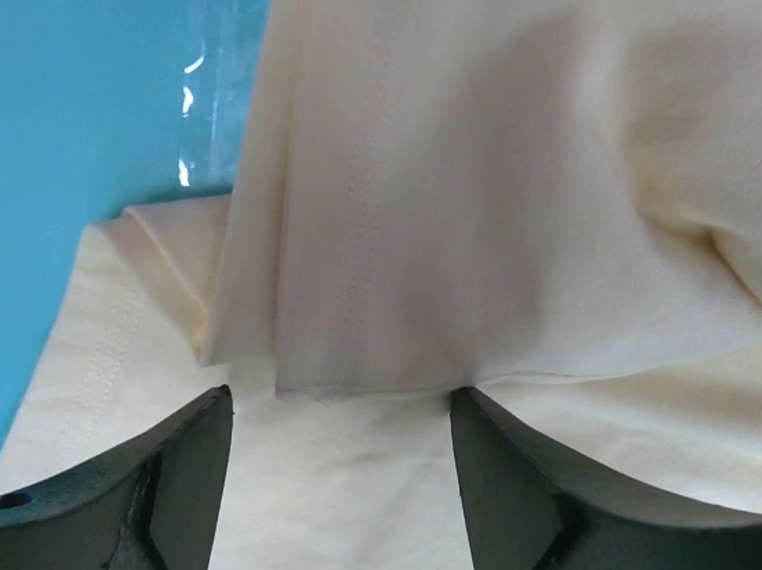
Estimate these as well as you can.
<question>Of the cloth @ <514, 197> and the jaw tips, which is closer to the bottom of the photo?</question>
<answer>the jaw tips</answer>
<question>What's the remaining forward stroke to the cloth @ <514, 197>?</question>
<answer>27 mm</answer>
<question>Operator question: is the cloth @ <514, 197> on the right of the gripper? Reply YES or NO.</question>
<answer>YES</answer>
